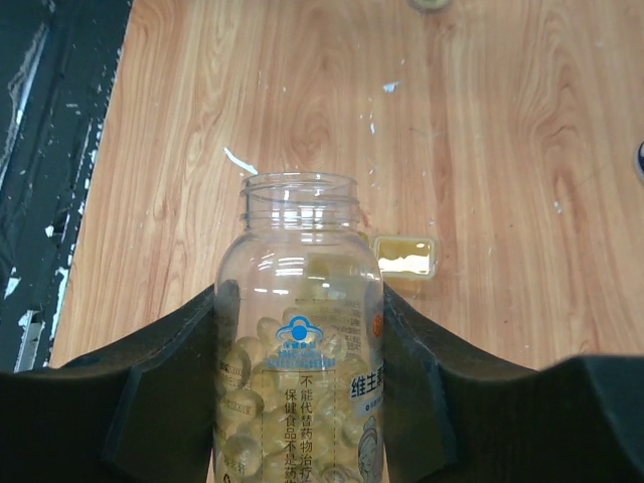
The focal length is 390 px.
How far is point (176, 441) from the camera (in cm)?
8.8
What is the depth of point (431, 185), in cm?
29.6
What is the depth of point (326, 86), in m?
0.319
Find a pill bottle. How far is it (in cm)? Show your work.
Pixel: (298, 287)
Edge pixels: (217, 328), (382, 328)
Apparent span = 382 − 217 = 165 px
True span ≈ 4.5 cm
Distance = focal length × true span / apparent span = 390 × 4.5 / 165 = 10.6 cm
